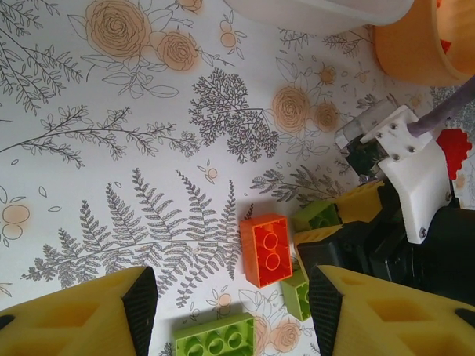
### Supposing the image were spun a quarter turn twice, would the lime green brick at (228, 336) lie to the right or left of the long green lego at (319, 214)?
Right.

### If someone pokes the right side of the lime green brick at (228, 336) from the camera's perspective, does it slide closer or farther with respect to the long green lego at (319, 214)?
Farther.

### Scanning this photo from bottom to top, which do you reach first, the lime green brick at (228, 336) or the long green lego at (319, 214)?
The lime green brick.

